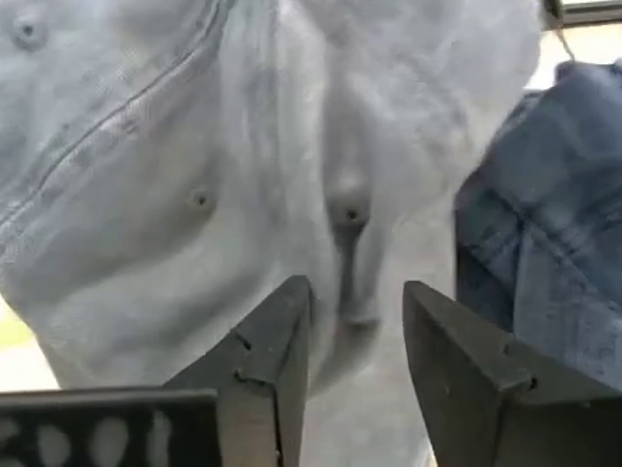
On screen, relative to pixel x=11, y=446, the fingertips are higher.
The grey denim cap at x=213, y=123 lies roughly 0.062 metres from the fingertips.
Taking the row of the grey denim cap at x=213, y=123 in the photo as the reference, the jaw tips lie below it.
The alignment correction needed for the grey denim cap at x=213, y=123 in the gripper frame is 0.040 metres left and 0.038 metres up.
